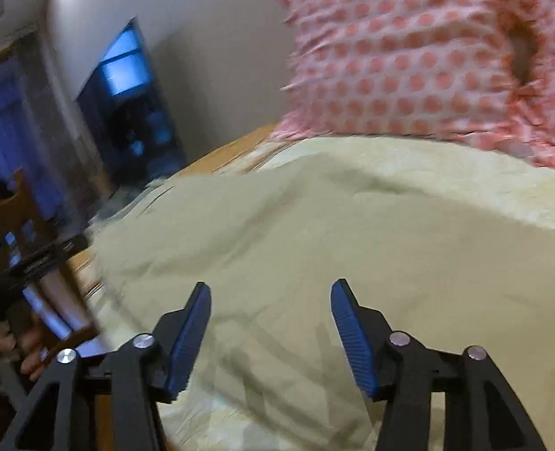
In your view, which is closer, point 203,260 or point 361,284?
point 361,284

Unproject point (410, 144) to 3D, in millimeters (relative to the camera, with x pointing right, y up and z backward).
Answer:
(204, 123, -373)

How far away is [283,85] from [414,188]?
1.750ft

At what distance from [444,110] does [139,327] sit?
465mm

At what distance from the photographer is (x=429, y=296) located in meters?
0.162

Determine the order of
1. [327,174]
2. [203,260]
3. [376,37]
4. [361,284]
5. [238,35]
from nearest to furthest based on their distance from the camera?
[361,284]
[203,260]
[327,174]
[376,37]
[238,35]

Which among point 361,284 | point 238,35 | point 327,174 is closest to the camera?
point 361,284

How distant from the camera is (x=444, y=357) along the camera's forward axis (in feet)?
0.234

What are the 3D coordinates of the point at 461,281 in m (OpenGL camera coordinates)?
(0.130, -0.041, -0.160)

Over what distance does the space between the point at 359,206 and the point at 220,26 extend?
74.6 cm

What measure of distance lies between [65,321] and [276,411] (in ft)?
2.364

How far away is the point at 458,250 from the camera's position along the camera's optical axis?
18.3cm

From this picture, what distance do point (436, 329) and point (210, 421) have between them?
0.489ft

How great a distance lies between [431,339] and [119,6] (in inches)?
64.11

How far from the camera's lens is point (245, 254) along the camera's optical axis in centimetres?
26.0

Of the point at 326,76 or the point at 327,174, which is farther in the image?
the point at 326,76

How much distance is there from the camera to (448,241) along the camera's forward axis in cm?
19.4

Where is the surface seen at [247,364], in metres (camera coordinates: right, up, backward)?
(-0.020, -0.092, -0.164)

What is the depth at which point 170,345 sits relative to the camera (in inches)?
3.05

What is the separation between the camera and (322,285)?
205 mm

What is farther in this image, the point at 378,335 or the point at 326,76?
the point at 326,76

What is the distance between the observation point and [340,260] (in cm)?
21.8

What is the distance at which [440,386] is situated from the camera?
2.51 inches
